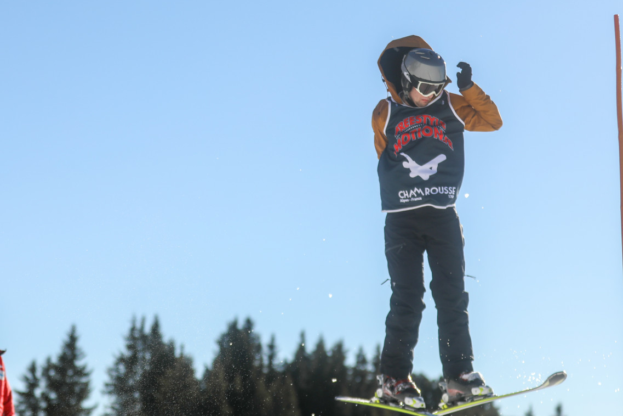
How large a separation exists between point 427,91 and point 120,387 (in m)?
62.9

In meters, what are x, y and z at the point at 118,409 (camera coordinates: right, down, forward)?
(-13.20, 13.76, 60.65)

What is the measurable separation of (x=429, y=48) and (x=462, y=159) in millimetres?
855

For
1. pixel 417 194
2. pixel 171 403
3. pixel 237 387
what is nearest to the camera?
pixel 417 194

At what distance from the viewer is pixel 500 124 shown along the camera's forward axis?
6563mm

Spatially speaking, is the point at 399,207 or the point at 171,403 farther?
the point at 171,403

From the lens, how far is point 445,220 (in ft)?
21.1

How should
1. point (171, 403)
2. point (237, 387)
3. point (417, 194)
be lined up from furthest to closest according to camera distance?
point (237, 387)
point (171, 403)
point (417, 194)

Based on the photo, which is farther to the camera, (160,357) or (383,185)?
(160,357)

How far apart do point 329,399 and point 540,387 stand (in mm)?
53175

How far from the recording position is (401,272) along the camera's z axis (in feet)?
21.3

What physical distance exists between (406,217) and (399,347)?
95 centimetres

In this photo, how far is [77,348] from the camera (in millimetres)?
64438

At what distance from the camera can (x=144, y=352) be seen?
51733mm

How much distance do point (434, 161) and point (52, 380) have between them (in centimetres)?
6071

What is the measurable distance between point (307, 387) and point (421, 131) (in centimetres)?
5261

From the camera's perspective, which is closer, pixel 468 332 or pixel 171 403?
pixel 468 332

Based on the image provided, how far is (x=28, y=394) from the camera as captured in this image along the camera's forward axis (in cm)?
6086

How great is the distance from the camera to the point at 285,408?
5812cm

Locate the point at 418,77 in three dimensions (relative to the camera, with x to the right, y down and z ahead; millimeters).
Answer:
(755, -919, 6360)

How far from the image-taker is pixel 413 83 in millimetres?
6436

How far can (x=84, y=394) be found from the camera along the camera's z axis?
2552 inches

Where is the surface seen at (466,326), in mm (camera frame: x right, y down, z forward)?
(1098, 839, 6459)
